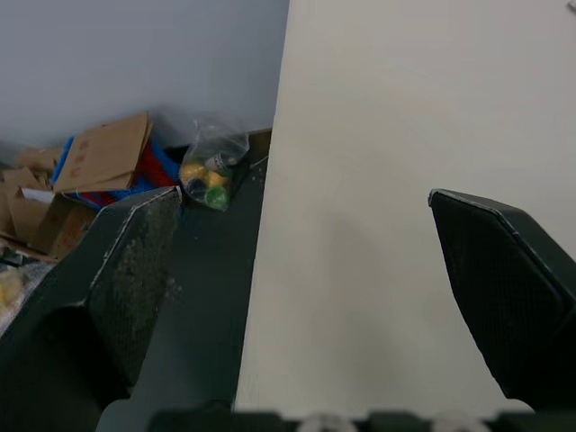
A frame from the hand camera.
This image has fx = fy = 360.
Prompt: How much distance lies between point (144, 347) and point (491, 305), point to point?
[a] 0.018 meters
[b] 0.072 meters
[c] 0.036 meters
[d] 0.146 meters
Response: b

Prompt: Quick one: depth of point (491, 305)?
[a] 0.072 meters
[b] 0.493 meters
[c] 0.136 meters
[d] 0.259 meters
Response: a

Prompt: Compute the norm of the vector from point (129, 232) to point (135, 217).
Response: 0.004 meters

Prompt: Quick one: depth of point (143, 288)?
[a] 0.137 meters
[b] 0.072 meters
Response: b

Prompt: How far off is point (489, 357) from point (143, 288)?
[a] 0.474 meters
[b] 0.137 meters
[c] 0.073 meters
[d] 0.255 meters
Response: c

